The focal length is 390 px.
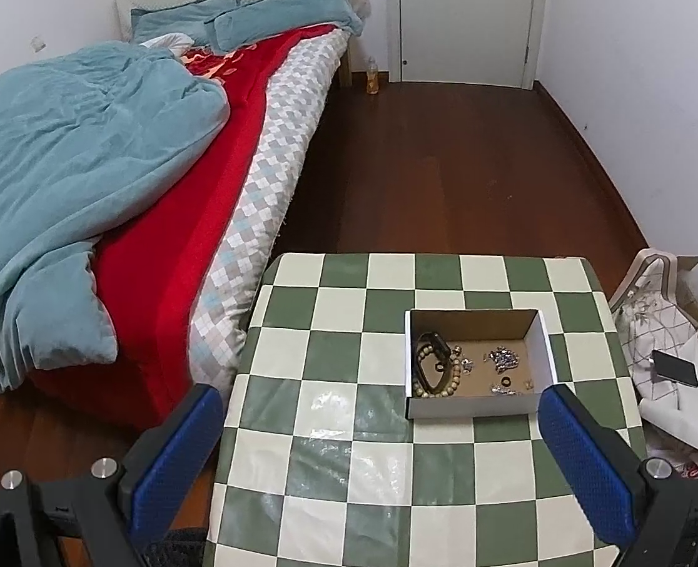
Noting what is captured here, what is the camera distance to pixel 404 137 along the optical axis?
5.585ft

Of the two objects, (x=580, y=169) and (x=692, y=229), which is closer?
(x=692, y=229)

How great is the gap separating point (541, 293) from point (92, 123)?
105.4 cm

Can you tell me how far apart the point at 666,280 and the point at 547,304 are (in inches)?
21.85

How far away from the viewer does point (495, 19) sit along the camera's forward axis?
1720 millimetres

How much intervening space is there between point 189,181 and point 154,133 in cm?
14.9

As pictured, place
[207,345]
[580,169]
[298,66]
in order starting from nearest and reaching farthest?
[207,345], [298,66], [580,169]

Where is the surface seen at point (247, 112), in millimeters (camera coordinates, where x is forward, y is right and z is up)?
(936, -279, 456)

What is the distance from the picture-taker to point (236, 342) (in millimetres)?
571

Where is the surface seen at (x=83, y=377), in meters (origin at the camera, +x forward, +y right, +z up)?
(0.614, -0.531, -0.186)

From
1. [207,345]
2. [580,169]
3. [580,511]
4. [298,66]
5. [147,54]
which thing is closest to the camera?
[580,511]

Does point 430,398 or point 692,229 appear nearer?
point 430,398

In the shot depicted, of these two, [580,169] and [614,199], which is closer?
[614,199]

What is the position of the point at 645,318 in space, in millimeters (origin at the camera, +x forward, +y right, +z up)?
(743, 734, -94)

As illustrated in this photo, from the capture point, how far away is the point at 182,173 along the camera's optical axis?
751 mm

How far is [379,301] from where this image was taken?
578 mm

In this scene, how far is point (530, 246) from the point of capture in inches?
47.61

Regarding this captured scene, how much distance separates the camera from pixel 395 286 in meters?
0.593

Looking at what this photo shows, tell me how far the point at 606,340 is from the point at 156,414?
788 mm

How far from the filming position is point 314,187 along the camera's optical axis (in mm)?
1500

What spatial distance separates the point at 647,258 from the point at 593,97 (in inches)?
42.03

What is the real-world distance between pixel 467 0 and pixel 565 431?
92.31 inches

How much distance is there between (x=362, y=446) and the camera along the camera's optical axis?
0.441 meters
